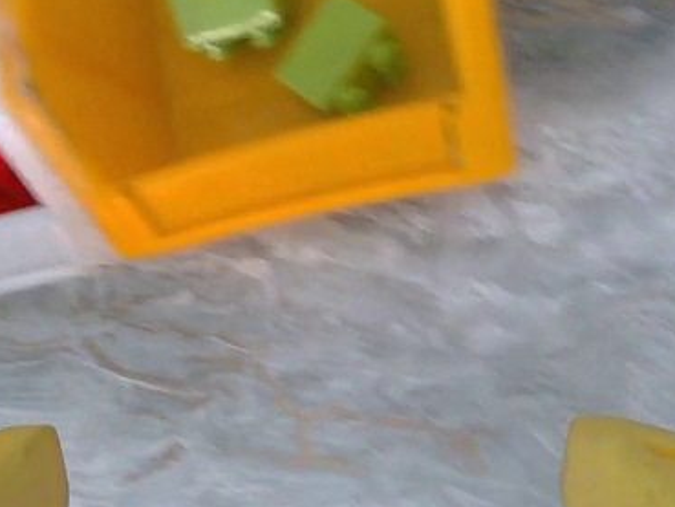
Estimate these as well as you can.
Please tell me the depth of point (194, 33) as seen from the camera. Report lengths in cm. About 20.9 cm from the camera.
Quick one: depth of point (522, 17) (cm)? Roughly 22.1 cm.
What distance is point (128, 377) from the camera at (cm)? About 25.0 cm.
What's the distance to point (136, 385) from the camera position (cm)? Approximately 24.9 cm.
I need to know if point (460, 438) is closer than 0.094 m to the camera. No.
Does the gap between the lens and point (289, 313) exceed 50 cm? No.
